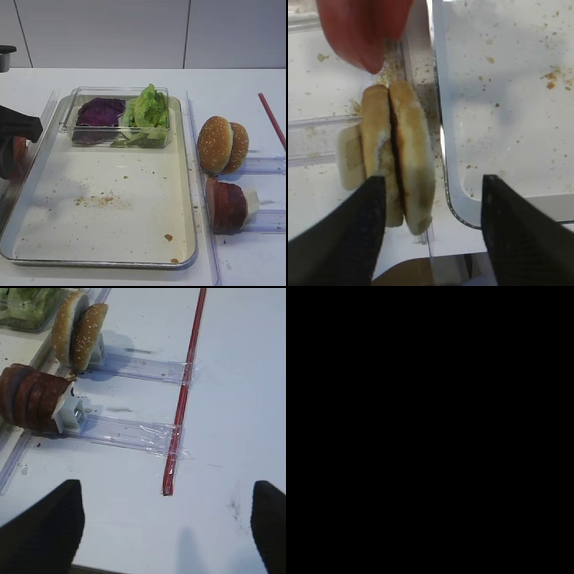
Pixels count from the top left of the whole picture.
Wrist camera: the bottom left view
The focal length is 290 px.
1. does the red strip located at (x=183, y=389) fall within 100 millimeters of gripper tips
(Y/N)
N
